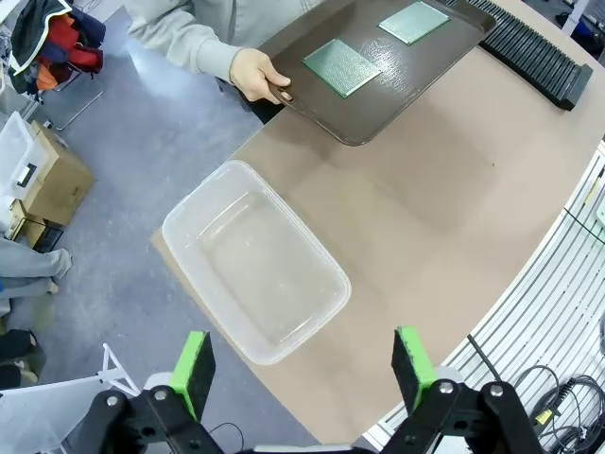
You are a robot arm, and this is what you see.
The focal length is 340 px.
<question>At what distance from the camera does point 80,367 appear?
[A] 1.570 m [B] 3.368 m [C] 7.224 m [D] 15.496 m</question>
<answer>[A] 1.570 m</answer>
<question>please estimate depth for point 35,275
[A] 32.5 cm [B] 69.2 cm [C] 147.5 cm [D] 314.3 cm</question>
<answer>[C] 147.5 cm</answer>
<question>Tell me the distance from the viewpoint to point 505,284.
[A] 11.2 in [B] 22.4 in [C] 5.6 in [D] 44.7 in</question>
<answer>[B] 22.4 in</answer>
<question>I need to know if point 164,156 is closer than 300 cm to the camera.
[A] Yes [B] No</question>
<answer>[A] Yes</answer>
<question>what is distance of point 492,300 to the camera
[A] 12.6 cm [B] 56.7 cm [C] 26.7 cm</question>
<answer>[B] 56.7 cm</answer>
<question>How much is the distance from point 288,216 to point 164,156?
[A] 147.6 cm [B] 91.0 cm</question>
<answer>[A] 147.6 cm</answer>
